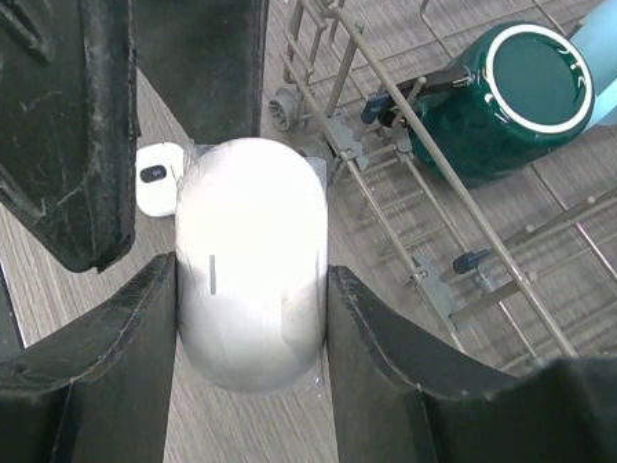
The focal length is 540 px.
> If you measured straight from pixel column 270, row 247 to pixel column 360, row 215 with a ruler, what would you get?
28.0 cm
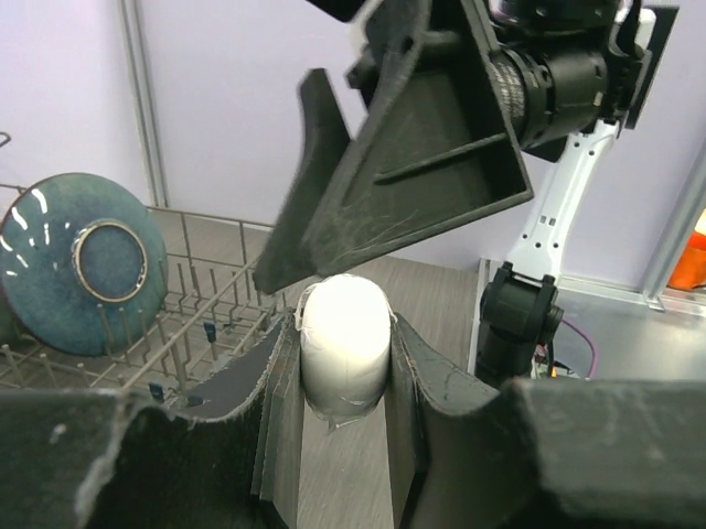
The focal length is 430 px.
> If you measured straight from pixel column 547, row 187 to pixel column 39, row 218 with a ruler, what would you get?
53.0 cm
